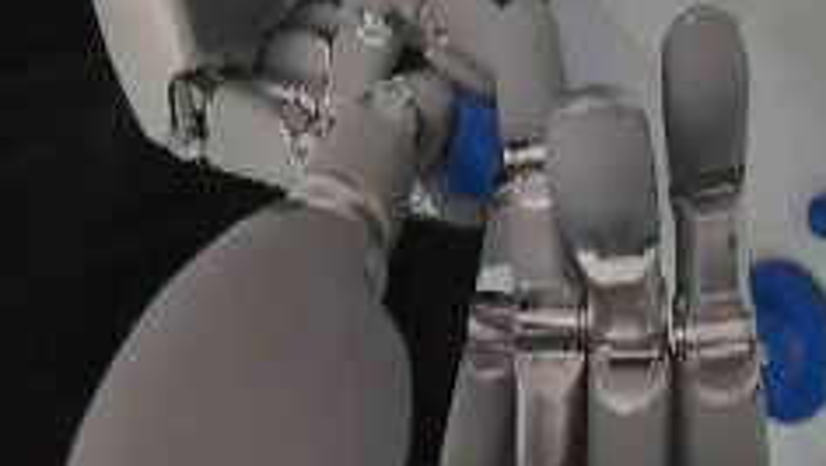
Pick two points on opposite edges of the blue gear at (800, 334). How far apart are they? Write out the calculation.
Actual span ≈ 5.8 cm
Edges: (791, 259), (811, 419)
Span in pixels = √((811 − 791)² + (419 − 259)²) = 161 px
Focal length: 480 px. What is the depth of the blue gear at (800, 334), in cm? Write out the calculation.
Depth = focal length × actual span / span in pixels = 480 × 5.8 / 161 = 17.3 cm
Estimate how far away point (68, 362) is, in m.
0.623
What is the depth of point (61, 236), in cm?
73.4
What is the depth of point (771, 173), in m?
0.178
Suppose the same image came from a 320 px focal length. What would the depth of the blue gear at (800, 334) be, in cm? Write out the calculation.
Depth = focal length × actual span / span in pixels = 320 × 5.8 / 161 = 11.5 cm
